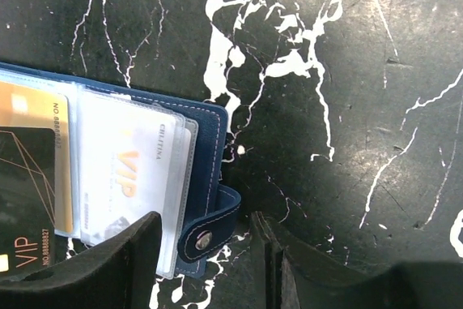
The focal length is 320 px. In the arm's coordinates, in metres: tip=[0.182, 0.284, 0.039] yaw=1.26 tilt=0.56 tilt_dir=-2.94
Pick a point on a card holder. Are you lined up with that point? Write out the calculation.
Card holder: at (210, 204)
Where the gripper would land: (205, 217)
Gap right in the picture ≈ -0.003 m
Gap up in the picture ≈ -0.003 m
Picture right, in the arm's axes = (cos(yaw), sin(yaw)) = (cos(1.26), sin(1.26)) = (0.306, 0.952)
Picture up, in the arm's axes = (-sin(yaw), cos(yaw)) = (-0.952, 0.306)
Move = gap right * picture right + gap up * picture up = -0.003 * (0.306, 0.952) + (-0.003) * (-0.952, 0.306) = (0.002, -0.004) m
Goal = tip + move = (0.182, 0.284) + (0.002, -0.004) = (0.184, 0.280) m
Distance to move = sqrt(0.002^2 + (-0.004)^2) = 0.004 m
Lined up (within 0.02 m)? 0.004 < 0.02, so yes
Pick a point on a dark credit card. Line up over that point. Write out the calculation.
Dark credit card: at (8, 161)
Where the gripper would land: (205, 217)
Gap right in the picture ≈ -0.087 m
Gap up in the picture ≈ 0.025 m
Picture right, in the arm's axes = (cos(yaw), sin(yaw)) = (cos(1.26), sin(1.26)) = (0.306, 0.952)
Picture up, in the arm's axes = (-sin(yaw), cos(yaw)) = (-0.952, 0.306)
Move = gap right * picture right + gap up * picture up = -0.087 * (0.306, 0.952) + 0.025 * (-0.952, 0.306) = (-0.050, -0.075) m
Goal = tip + move = (0.182, 0.284) + (-0.050, -0.075) = (0.132, 0.209) m
Distance to move = sqrt((-0.050)^2 + (-0.075)^2) = 0.090 m
Lined up already (within 0.02 m)? 0.090 >= 0.02, so no
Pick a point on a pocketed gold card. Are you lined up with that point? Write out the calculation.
Pocketed gold card: at (6, 105)
Where the gripper would land: (205, 217)
Gap right in the picture ≈ -0.113 m
Gap up in the picture ≈ 0.045 m
Picture right, in the arm's axes = (cos(yaw), sin(yaw)) = (cos(1.26), sin(1.26)) = (0.306, 0.952)
Picture up, in the arm's axes = (-sin(yaw), cos(yaw)) = (-0.952, 0.306)
Move = gap right * picture right + gap up * picture up = -0.113 * (0.306, 0.952) + 0.045 * (-0.952, 0.306) = (-0.077, -0.094) m
Goal = tip + move = (0.182, 0.284) + (-0.077, -0.094) = (0.105, 0.190) m
Distance to move = sqrt((-0.077)^2 + (-0.094)^2) = 0.122 m
Lined up (within 0.02 m)? 0.122 >= 0.02, so no
